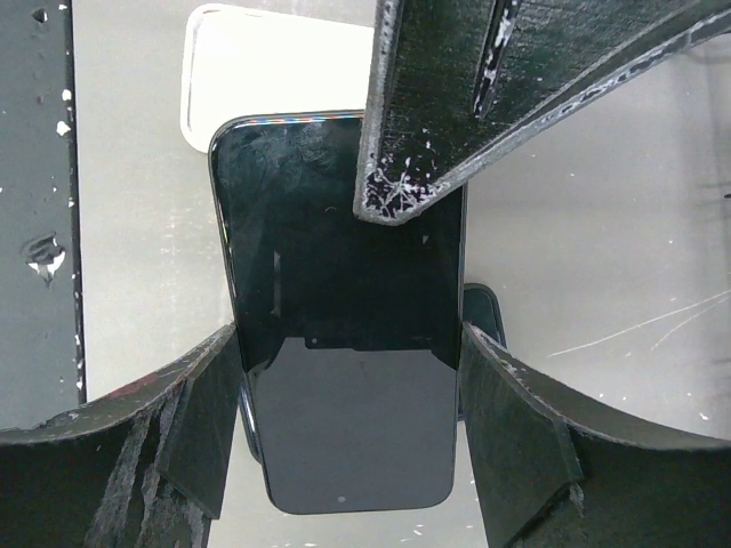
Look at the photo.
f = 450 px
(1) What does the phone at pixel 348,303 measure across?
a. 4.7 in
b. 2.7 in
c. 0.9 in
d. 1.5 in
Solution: b.
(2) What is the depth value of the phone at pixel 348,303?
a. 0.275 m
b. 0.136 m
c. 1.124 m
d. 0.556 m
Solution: b.
